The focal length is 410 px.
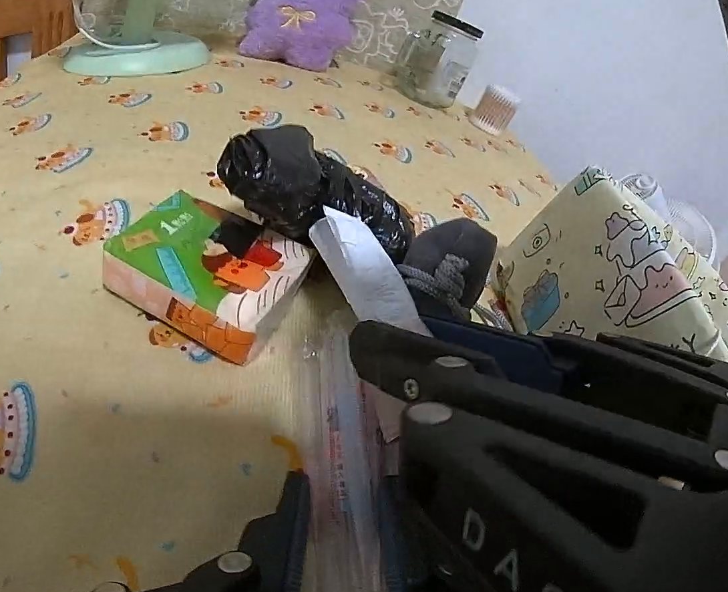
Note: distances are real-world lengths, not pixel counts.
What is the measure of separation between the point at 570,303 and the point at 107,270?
201 mm

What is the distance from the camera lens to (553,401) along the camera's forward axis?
0.065 meters

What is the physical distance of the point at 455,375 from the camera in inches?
3.16

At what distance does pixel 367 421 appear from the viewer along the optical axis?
0.136 m

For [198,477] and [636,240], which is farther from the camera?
[636,240]

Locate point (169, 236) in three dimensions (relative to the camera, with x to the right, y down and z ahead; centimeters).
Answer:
(-7.4, -2.5, 14.5)

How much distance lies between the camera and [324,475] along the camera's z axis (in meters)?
0.125

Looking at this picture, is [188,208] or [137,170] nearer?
[188,208]

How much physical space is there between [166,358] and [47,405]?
0.158 feet

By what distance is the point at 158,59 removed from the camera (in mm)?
343

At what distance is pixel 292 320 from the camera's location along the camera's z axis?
17.1 cm

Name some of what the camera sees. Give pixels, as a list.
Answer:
- clear packet [342,481]

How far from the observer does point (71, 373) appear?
0.382 feet

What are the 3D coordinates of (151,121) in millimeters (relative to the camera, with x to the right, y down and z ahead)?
(-152, -138, 259)

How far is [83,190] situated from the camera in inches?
7.26

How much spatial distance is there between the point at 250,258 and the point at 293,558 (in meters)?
0.114

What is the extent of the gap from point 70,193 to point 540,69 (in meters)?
0.718

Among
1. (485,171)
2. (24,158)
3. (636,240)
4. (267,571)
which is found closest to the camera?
(267,571)
